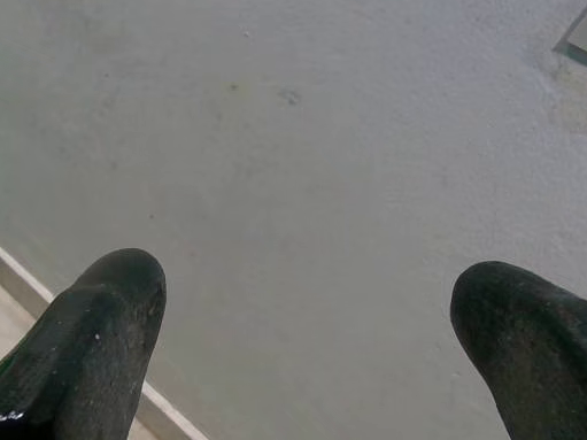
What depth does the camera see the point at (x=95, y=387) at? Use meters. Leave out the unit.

0.065

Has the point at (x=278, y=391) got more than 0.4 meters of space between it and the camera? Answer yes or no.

yes

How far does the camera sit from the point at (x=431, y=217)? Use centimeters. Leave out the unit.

47.8

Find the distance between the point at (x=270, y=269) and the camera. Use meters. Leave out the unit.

0.604

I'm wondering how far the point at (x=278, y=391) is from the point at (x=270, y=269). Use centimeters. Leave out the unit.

19.9

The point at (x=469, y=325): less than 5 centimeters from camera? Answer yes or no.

no

